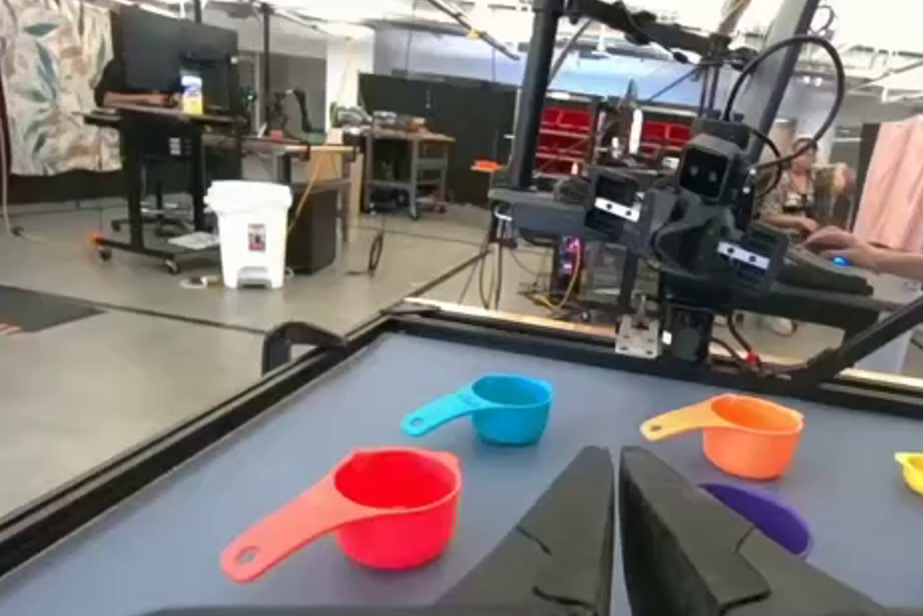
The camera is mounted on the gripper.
Which of the blue measuring cup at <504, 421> or the orange handle at <692, 417> does not have the other one to its right, from the camera's view?
The orange handle
If the blue measuring cup and the orange handle at <692, 417> were accidentally swapped, on which side of the blue measuring cup would the orange handle at <692, 417> then be, right or left?
Left
